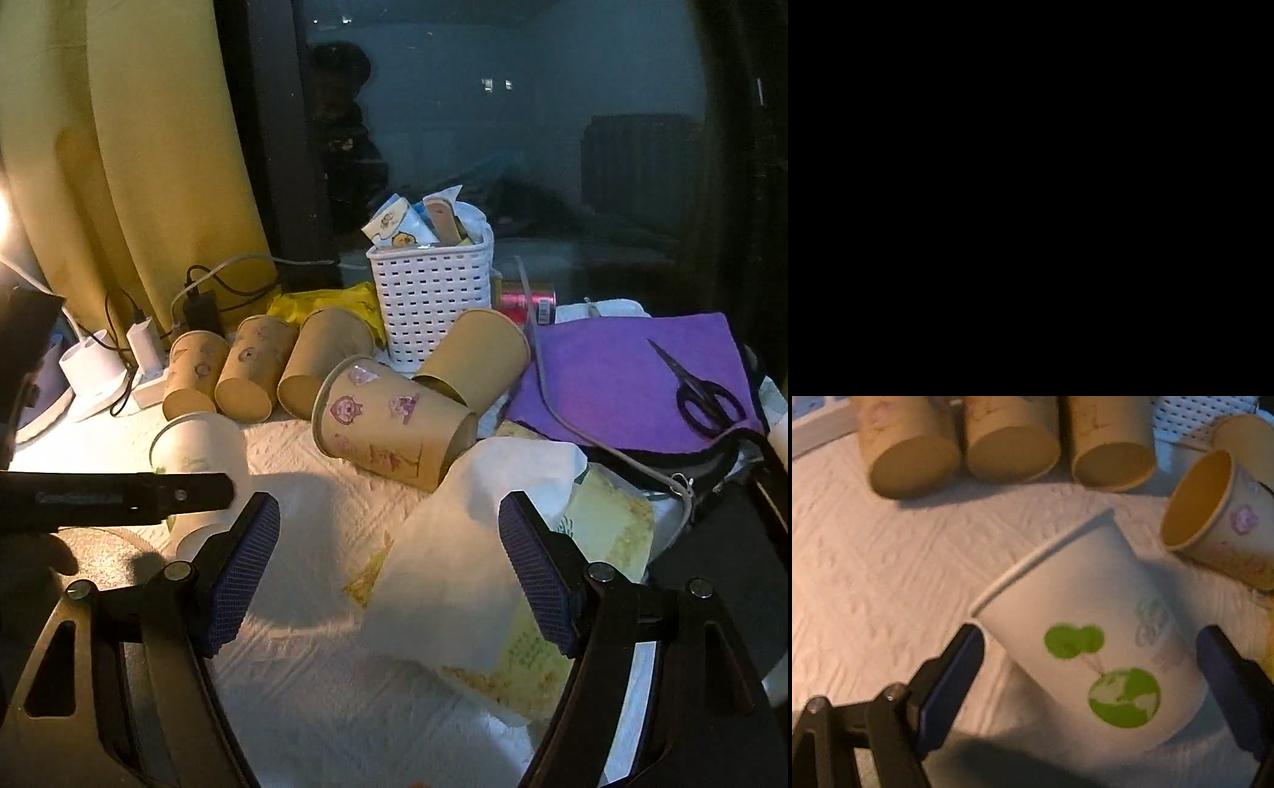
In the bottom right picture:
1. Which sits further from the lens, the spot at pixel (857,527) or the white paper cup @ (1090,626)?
The spot at pixel (857,527).
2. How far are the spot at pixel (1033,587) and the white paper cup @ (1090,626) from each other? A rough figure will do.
They're about 2 centimeters apart.
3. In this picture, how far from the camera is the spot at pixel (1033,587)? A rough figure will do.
The depth is 9 centimeters.
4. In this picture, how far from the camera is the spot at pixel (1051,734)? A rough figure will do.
Maybe 13 centimeters.
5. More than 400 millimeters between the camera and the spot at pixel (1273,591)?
No
